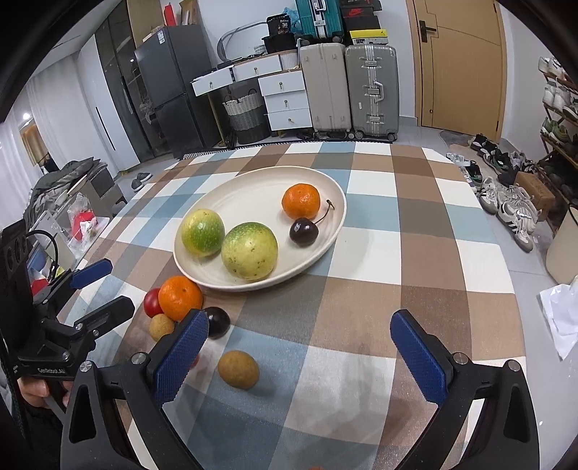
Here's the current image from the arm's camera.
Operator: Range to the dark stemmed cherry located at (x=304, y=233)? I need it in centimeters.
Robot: It's roughly 26.5 centimeters from the lens.
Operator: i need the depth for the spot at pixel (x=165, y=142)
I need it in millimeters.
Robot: Depth: 2594 millimeters.
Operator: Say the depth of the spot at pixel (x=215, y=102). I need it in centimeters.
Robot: 209.1 centimeters from the camera.
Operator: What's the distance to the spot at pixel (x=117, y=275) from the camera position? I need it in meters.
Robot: Somewhere near 0.319 meters.
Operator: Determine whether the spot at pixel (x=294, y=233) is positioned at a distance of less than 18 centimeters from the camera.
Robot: No.
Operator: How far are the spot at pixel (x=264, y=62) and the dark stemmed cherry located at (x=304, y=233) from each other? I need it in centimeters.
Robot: roughly 217.1 centimeters
